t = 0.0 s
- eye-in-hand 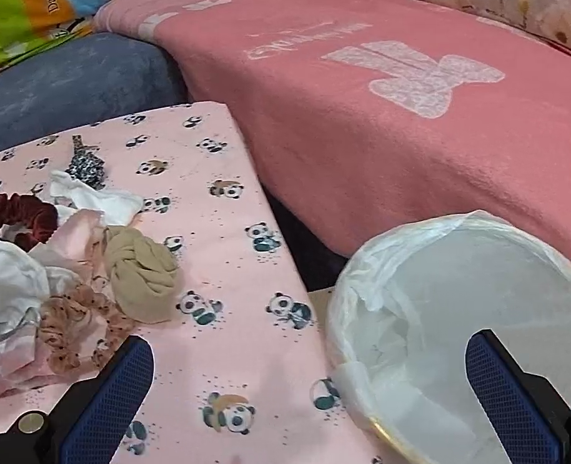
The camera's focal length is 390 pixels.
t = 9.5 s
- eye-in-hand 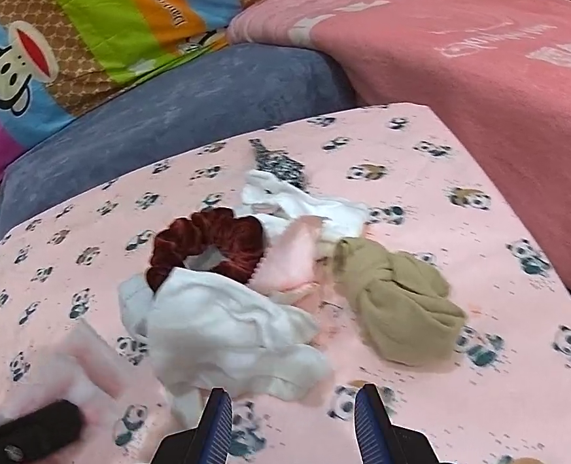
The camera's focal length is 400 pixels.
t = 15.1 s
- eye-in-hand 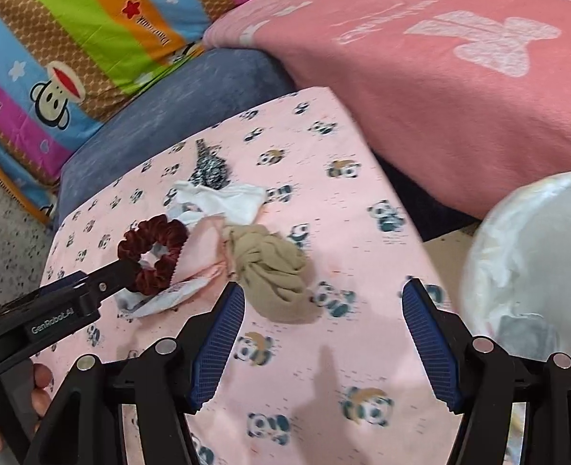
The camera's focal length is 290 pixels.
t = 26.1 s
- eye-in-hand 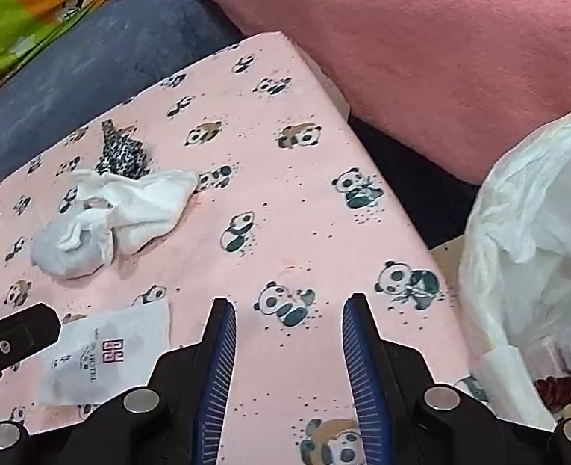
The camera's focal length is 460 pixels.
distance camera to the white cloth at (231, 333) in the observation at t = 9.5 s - 206 mm.
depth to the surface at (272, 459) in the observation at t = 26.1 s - 209 mm.
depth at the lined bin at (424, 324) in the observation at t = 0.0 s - 430 mm.
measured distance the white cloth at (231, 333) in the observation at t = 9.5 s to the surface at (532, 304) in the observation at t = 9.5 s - 188 mm.
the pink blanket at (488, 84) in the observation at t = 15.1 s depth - 249 mm.
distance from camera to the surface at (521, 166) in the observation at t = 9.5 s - 433 mm.
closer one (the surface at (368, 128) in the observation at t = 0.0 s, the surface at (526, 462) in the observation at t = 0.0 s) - The surface at (526, 462) in the observation at t = 0.0 s.
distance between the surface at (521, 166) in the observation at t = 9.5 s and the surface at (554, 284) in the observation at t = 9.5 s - 257 mm.
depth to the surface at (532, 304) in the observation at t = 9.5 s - 223 mm.
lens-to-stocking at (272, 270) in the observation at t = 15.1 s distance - 227 mm.
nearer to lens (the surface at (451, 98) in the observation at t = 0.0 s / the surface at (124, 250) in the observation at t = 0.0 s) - The surface at (124, 250) in the observation at t = 0.0 s.
